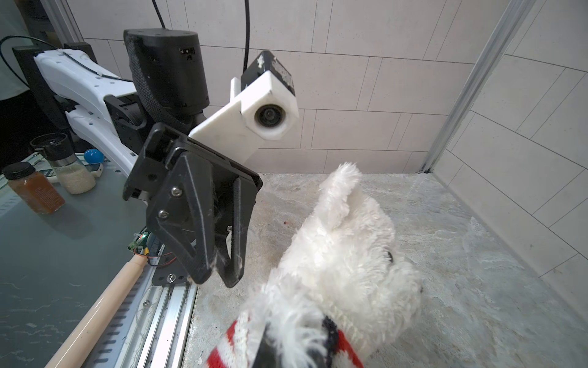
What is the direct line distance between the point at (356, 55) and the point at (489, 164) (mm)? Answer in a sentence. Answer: That's roughly 455 mm.
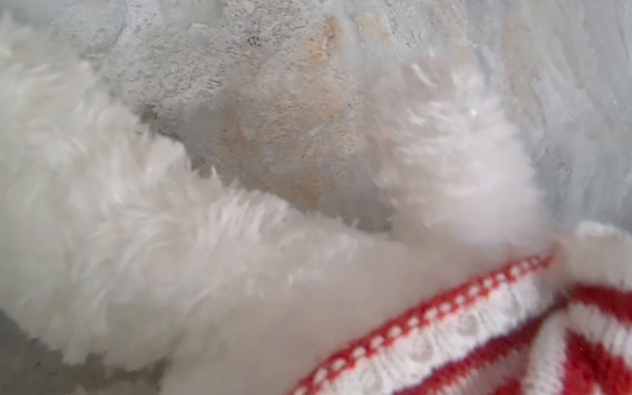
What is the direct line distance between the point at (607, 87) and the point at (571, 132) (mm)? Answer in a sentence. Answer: That's roughly 65 mm.
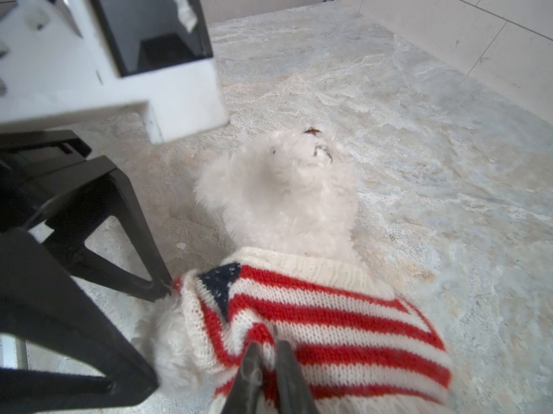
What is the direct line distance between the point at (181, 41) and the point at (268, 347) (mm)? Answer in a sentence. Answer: That's roughly 105 mm.
